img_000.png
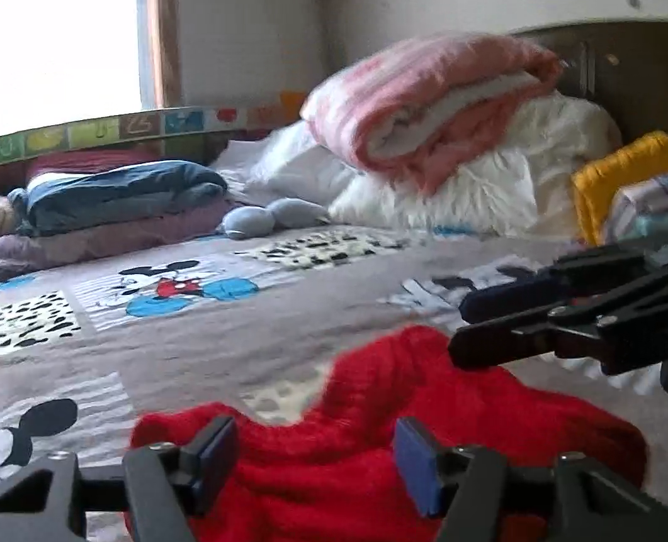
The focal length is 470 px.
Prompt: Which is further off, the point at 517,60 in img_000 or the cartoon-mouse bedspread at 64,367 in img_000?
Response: the point at 517,60 in img_000

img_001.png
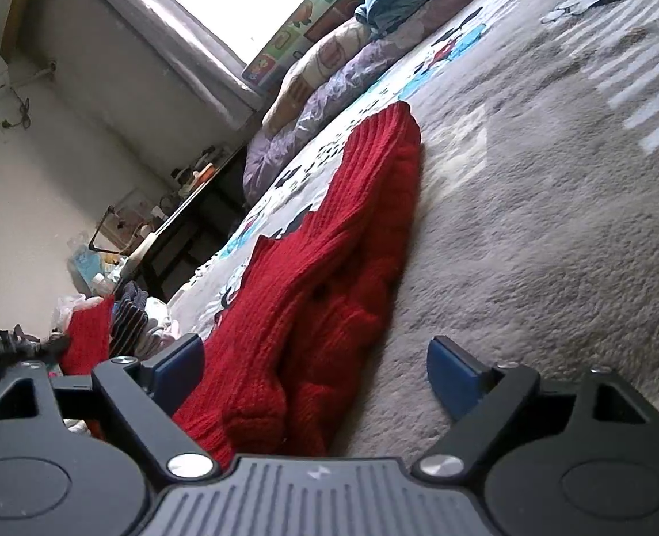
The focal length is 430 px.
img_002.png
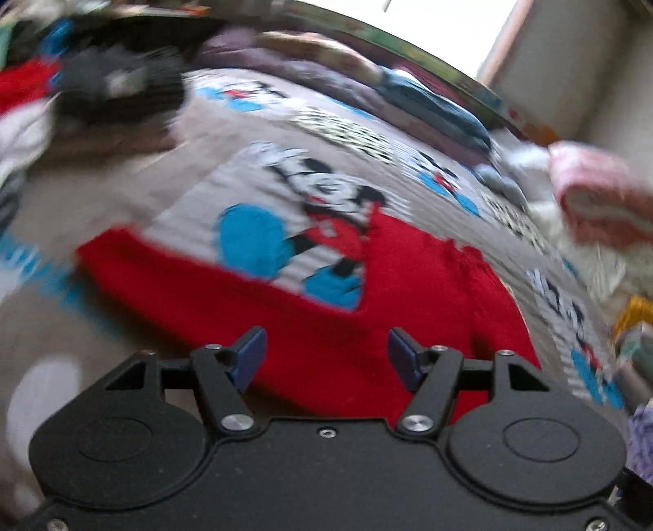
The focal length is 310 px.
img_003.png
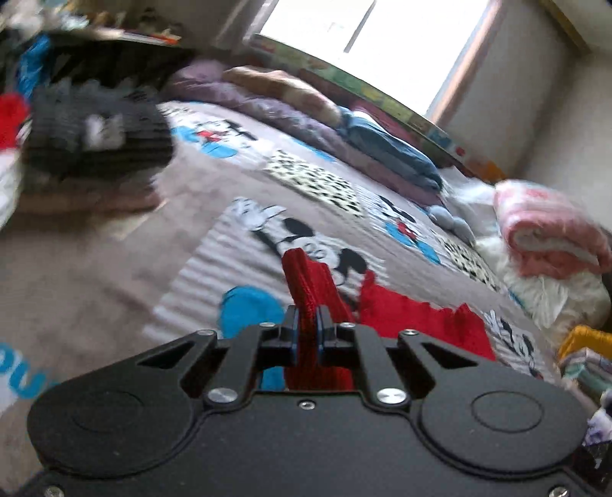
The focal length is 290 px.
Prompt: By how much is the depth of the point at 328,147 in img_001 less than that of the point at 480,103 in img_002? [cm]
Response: 49.5 centimetres

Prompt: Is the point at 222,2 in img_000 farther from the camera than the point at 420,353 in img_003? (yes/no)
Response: yes

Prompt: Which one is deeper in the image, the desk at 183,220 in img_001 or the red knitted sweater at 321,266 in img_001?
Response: the desk

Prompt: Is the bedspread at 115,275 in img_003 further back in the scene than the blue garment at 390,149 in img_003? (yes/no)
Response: no

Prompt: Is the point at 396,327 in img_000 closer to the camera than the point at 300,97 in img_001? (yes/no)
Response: yes

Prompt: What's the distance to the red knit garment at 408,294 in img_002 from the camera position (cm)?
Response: 30.6 centimetres

